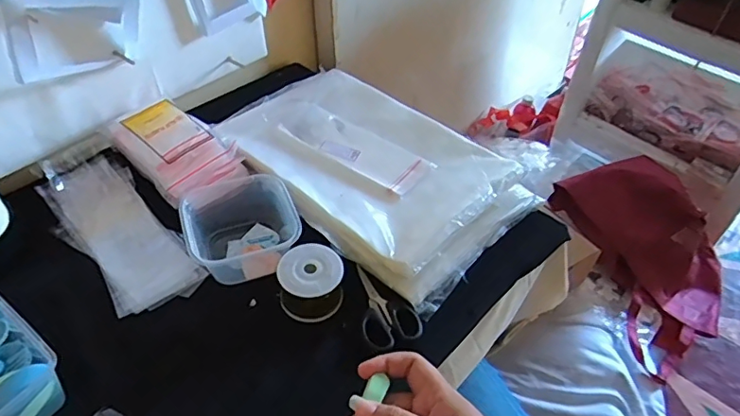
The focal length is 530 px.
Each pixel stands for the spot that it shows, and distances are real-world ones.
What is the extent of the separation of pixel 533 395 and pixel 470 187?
553 millimetres

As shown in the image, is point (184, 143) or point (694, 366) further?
point (694, 366)

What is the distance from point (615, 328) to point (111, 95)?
1.035 metres

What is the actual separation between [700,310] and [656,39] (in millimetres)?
628

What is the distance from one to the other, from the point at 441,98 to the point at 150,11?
1389 millimetres

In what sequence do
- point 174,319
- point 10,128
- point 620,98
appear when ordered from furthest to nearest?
1. point 620,98
2. point 10,128
3. point 174,319

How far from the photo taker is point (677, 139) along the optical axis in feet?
4.246

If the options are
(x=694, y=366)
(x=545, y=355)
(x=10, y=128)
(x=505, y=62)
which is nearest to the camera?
(x=10, y=128)

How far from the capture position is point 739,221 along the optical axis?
59.62 inches

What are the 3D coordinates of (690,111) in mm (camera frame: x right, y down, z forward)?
(815, -247, 1343)

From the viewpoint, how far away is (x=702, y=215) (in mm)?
1201

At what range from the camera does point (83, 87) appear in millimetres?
649

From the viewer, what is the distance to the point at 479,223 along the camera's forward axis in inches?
25.46

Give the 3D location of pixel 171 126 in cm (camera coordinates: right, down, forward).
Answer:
(-25.3, -10.4, 67.3)

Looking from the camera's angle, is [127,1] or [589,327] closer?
[127,1]

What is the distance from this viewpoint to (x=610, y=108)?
1.412 metres

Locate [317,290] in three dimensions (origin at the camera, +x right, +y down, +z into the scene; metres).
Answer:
(-0.053, 0.083, 0.531)

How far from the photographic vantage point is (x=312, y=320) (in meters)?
0.560

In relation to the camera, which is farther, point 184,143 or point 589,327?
point 589,327

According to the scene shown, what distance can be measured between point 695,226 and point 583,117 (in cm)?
42.3

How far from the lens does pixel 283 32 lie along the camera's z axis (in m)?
0.948

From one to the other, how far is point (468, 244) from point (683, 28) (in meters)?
0.865

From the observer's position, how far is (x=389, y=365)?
1.360ft
